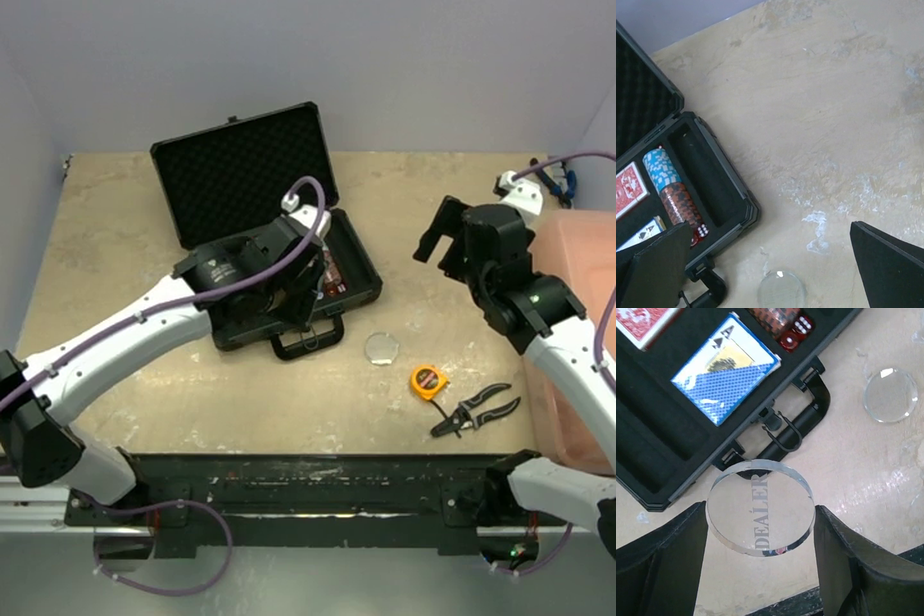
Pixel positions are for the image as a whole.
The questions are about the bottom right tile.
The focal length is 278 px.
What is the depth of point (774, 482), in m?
0.132
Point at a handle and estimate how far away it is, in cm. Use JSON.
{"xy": [812, 418], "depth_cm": 32.0}
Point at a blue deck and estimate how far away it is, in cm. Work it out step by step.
Pixel: (724, 375)
Opposite edges: (693, 403), (757, 337)
Apparent size = sqrt((757 - 693)^2 + (403 - 337)^2) = 92 px
Physical size ≈ 9.0 cm
Distance from the camera = focal length * physical size / apparent size = 278 * 9.0 / 92 = 27.2 cm
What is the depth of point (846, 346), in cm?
33.0
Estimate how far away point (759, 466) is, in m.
0.134
